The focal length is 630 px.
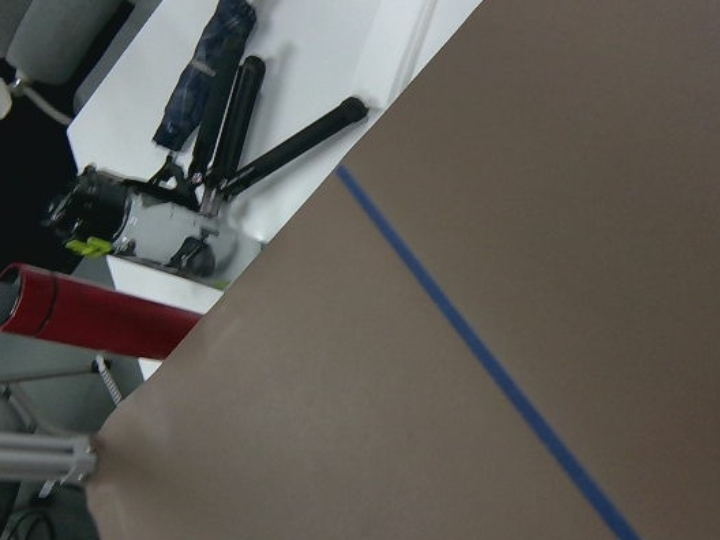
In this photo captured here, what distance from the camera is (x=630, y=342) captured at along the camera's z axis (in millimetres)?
358

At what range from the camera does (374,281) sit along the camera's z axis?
48.5 cm

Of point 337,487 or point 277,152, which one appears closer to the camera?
point 337,487

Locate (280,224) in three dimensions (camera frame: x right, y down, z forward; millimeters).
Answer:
(-90, -52, 722)

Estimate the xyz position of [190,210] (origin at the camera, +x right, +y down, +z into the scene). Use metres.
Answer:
(-0.185, -0.065, 0.697)

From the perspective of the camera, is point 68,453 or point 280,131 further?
point 280,131

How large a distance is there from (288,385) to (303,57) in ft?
1.492

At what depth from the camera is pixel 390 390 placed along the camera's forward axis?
1.470 ft

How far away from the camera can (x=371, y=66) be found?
2.327 feet

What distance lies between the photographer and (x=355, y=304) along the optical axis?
49.0 centimetres

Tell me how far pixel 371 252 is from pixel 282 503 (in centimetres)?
19.9

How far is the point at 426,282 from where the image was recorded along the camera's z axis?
45.6 centimetres

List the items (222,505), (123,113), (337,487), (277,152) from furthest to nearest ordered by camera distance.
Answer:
(123,113)
(277,152)
(222,505)
(337,487)

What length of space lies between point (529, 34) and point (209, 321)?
0.369m

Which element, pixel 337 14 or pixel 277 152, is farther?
pixel 337 14

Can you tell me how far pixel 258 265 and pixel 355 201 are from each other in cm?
11.4

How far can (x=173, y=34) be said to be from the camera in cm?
100.7

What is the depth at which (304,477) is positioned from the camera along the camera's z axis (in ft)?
1.552

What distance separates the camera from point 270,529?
47.9 cm

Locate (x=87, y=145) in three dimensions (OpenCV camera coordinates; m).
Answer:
(-0.456, -0.210, 1.076)

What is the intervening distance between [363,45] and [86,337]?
432mm

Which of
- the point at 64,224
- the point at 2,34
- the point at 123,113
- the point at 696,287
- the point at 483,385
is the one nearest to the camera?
the point at 696,287

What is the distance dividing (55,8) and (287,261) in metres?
1.600
